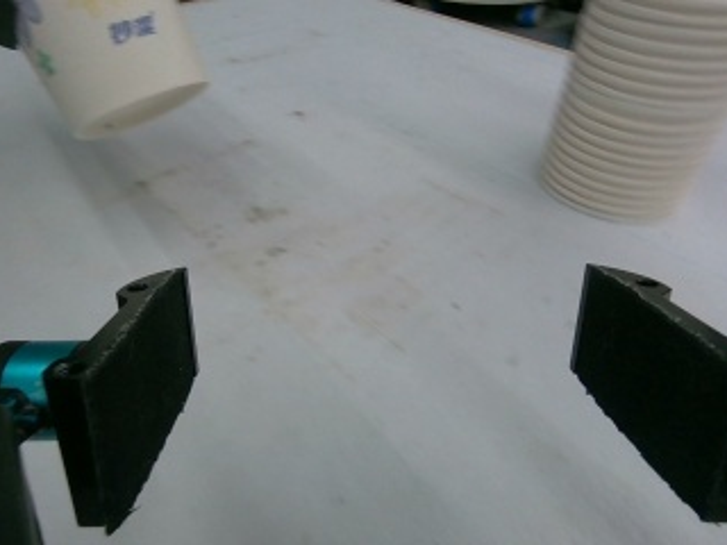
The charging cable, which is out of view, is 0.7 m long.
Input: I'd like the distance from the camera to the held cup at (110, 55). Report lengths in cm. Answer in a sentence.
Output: It's about 16.6 cm away.
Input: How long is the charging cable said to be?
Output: 0.7 m
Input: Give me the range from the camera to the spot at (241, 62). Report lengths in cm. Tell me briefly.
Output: Looks like 40.3 cm.
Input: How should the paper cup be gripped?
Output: Grip it gently around the sides so the thin wall doesn't get crushed.
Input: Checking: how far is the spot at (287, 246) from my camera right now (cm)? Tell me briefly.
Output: 22.8 cm, roughly.
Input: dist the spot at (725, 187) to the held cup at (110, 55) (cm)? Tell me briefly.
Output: Somewhere around 30.7 cm.
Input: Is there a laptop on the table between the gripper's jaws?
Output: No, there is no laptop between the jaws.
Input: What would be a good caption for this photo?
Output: Gripper jaws over a stained white tabletop
